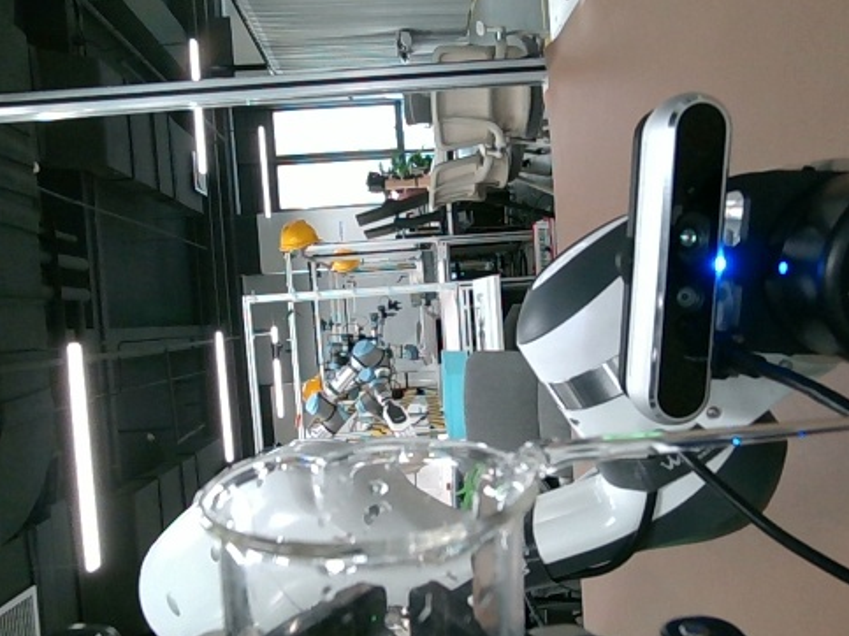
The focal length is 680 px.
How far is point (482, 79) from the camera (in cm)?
124.0
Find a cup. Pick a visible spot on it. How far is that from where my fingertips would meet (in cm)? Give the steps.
Where the fingertips would meet: at (404, 583), depth ≈ 16.4 cm
Cup: at (371, 592), depth ≈ 9.8 cm
Forward = object depth - fingertip depth = 9.8 - 16.4 = -6.6 cm
Right of the fingertips ≈ 0.0 cm
Down from the fingertips ≈ -2.3 cm
Distance = √(forward² + right² + down²) = √((-6.6)² + 0.0² + (-2.3)²) = 7.0 cm
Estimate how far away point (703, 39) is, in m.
0.64
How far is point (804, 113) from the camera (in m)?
0.50
